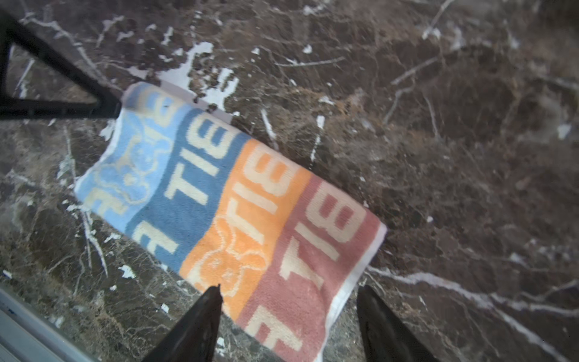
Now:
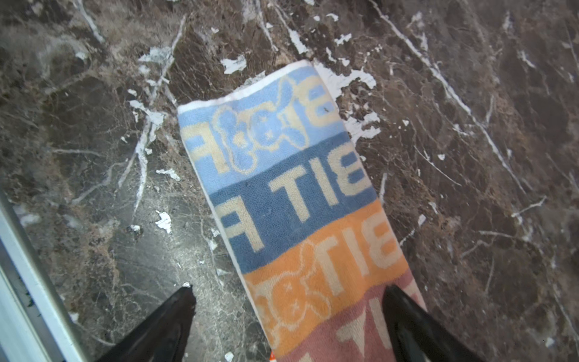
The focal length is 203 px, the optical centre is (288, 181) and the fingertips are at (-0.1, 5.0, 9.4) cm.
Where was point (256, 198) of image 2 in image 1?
[159, 213]
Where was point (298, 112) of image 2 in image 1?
[151, 125]
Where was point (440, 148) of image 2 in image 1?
[302, 43]
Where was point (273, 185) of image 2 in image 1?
[169, 193]
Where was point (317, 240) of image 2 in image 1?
[224, 210]
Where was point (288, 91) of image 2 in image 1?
[135, 117]
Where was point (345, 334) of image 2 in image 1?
[285, 271]
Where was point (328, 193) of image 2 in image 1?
[207, 167]
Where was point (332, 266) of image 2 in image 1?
[246, 222]
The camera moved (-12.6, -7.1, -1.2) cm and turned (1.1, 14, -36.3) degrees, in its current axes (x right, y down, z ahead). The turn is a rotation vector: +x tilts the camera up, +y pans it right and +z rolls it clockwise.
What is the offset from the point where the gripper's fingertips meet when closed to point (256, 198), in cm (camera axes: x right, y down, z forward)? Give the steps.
In image 1: (159, 213)
Lens distortion: small
Without the rotation = (159, 213) rotated by (-1.1, -14, 36.3) degrees = (85, 106)
Shift in x = 85 − 256 = -171 px
Pixels from centre = 85 − 288 = -203 px
Depth = (focal length × move right − pixels from centre × move ahead) / shift = (203 × (-12.6) − (-203) × (-1.2)) / (-171) = (-2557.8 − 243.6) / (-171) = -2801.4 / (-171) = 16.4 cm
Right of the camera = (x − centre x) × depth / focal length = (256 − 288) × 16.4 / 203 = -2.6 cm
Down from the camera = (y − centre y) × depth / focal length = (198 − 181) × 16.4 / 203 = 1.4 cm
Offset = (right, down, depth) − fingertips = (-2.6, 1.4, 16.4) − (-0.1, 5.0, 9.4) = (-2.5, -3.6, 7.0) cm
Between the fingers? no
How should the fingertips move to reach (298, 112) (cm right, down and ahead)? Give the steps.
In image 1: (151, 125)
Lens distortion: small
Without the rotation = (151, 125) rotated by (-1.1, -14, 36.3) degrees = (145, 19)
Shift in x = 145 − 298 = -153 px
Pixels from centre = 145 − 288 = -143 px
Depth = (focal length × move right − pixels from centre × move ahead) / shift = (203 × (-12.6) − (-143) × (-1.2)) / (-153) = (-2557.8 − 171.6) / (-153) = -2729.4 / (-153) = 17.8 cm
Right of the camera ≈ 0.9 cm
Down from the camera ≈ -5.7 cm
Offset = (right, down, depth) − fingertips = (0.9, -5.7, 17.8) − (-0.1, 5.0, 9.4) = (1.0, -10.7, 8.4) cm
Between the fingers? no
